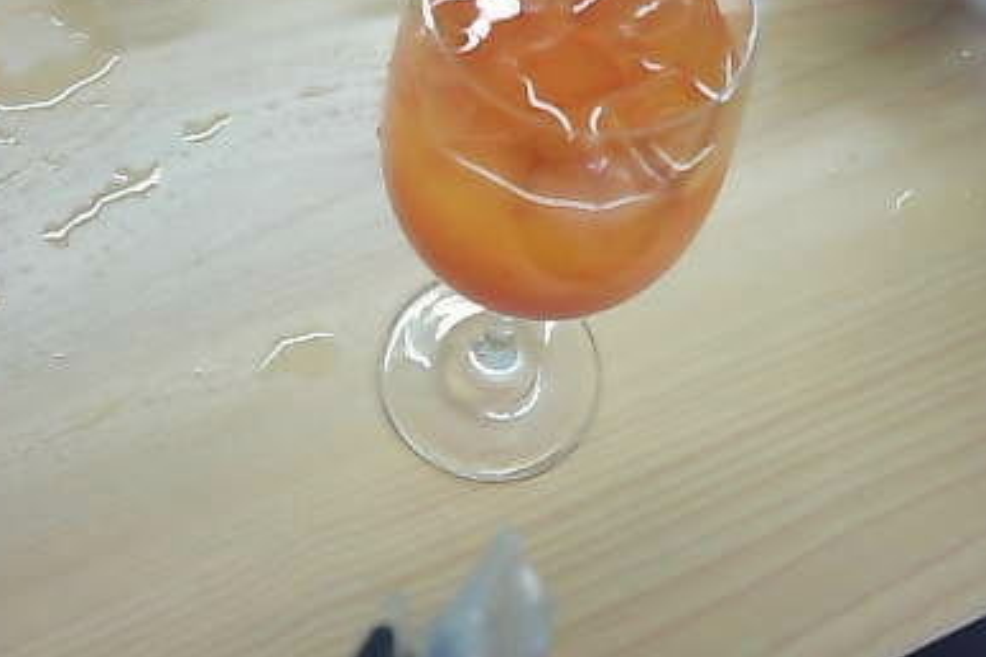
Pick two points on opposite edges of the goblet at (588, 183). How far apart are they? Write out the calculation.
Real size ≈ 6.8 cm
Edge pixels: (382, 139), (705, 208)
Apparent size = √((705 − 382)² + (208 − 139)²) = 330 px
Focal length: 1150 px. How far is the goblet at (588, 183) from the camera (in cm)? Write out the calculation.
Depth = focal length × real size ÷ apparent size = 1150 × 6.8 ÷ 330 = 23.7 cm
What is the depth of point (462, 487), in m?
0.368
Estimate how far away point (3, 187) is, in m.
0.400
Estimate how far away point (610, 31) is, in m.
0.232
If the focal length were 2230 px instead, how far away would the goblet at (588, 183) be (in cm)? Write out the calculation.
Depth = focal length × real size ÷ apparent size = 2230 × 6.8 ÷ 330 = 46.0 cm
